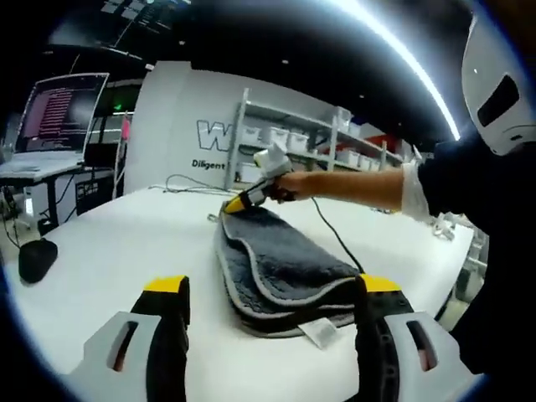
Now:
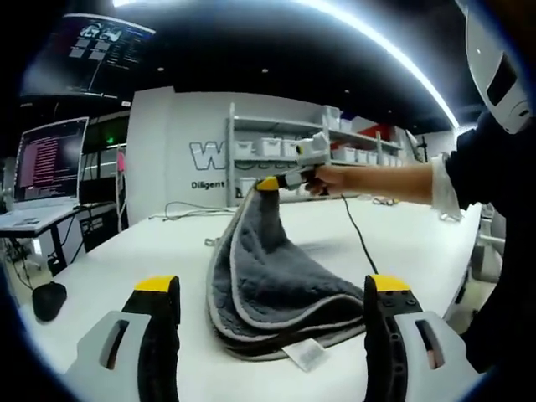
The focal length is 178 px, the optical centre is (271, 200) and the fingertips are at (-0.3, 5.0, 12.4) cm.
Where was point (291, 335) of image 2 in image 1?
[308, 313]
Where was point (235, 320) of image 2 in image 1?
[254, 296]
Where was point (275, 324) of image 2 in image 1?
[295, 298]
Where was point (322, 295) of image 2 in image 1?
[336, 276]
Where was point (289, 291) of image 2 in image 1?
[305, 269]
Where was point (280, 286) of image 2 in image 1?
[298, 264]
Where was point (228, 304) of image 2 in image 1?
[246, 279]
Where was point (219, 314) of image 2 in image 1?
[237, 290]
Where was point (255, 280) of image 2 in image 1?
[274, 256]
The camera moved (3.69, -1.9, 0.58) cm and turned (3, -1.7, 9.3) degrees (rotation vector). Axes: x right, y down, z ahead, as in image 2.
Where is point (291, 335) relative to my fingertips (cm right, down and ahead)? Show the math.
In image 1: (308, 313)
Lens distortion: too large to triangulate
Estimated depth ≈ 13.1 cm
Right of the camera ≈ 1.9 cm
Down from the camera ≈ 12.7 cm
Offset = (right, down, depth) - fingertips = (1.9, 12.7, 13.1) - (-0.3, 5.0, 12.4) = (2.2, 7.7, 0.7) cm
Between the fingers? no
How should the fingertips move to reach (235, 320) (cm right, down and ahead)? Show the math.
In image 1: (254, 296)
Lens distortion: too large to triangulate
Estimated depth ≈ 14.6 cm
Right of the camera ≈ -3.6 cm
Down from the camera ≈ 12.0 cm
Offset = (right, down, depth) - fingertips = (-3.6, 12.0, 14.6) - (-0.3, 5.0, 12.4) = (-3.3, 7.0, 2.2) cm
Between the fingers? no
